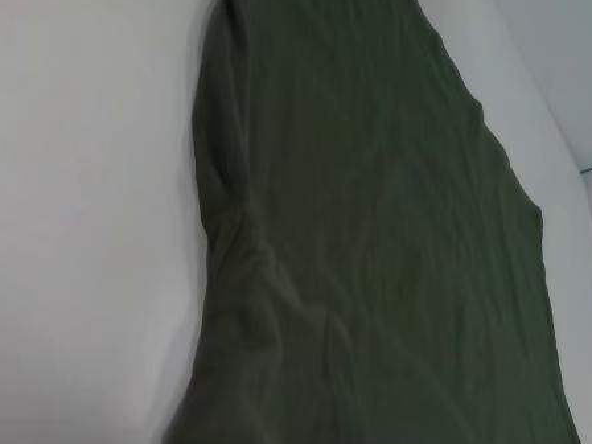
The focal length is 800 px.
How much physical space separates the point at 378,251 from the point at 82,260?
0.756ft

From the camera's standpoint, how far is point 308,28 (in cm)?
45.5

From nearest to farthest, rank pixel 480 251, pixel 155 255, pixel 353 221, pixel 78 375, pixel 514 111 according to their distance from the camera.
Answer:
pixel 78 375 → pixel 155 255 → pixel 353 221 → pixel 480 251 → pixel 514 111

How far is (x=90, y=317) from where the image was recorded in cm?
22.8

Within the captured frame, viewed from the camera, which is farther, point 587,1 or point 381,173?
point 587,1

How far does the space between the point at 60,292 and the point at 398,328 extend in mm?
239

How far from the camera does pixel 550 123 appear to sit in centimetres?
113.6

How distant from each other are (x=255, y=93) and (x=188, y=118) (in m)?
0.061

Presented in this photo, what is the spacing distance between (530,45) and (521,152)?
0.249 metres

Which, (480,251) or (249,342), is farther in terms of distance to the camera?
(480,251)

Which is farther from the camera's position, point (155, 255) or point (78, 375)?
point (155, 255)

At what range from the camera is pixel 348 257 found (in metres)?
0.399

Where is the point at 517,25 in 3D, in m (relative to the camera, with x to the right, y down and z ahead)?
(0.277, -0.247, 1.056)

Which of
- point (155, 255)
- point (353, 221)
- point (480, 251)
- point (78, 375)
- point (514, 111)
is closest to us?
point (78, 375)

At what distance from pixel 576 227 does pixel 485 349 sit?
0.568m

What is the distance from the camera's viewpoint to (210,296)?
0.928 ft

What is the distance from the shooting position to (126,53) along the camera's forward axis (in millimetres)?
288

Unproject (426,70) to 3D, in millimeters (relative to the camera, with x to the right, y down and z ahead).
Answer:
(100, -117, 641)

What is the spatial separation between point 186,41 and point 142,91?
50mm

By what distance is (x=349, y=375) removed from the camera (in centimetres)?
34.4

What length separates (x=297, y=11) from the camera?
0.449m

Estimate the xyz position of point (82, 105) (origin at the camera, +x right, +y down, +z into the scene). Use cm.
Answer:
(-6.8, -3.8, 25.7)

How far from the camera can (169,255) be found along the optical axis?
272 mm
